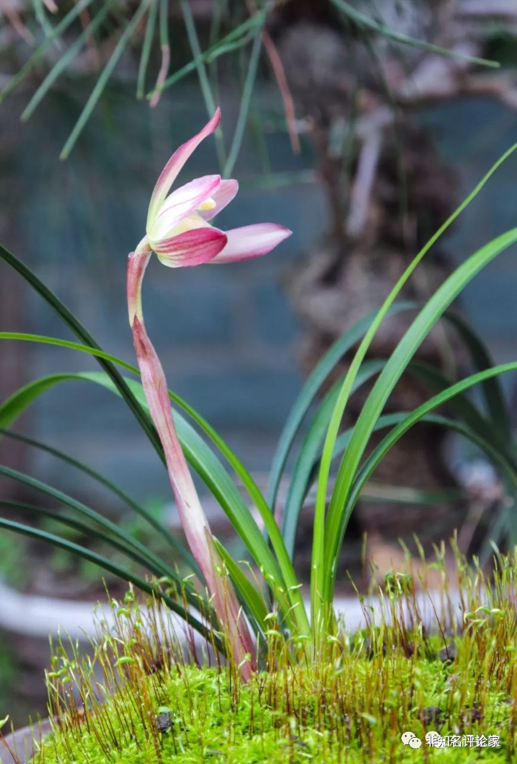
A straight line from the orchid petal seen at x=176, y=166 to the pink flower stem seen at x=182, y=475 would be 7.4 cm long.
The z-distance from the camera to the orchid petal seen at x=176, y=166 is 26.3 cm.
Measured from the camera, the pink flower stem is 27.7 cm away.
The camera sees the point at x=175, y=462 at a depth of 27.6 cm.
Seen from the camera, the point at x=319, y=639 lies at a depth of 27.7 cm.
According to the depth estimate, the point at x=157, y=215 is 26.6 cm from the camera.
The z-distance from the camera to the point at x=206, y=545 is 27.9 cm.
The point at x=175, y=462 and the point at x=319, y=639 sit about 5.6 cm from each other.
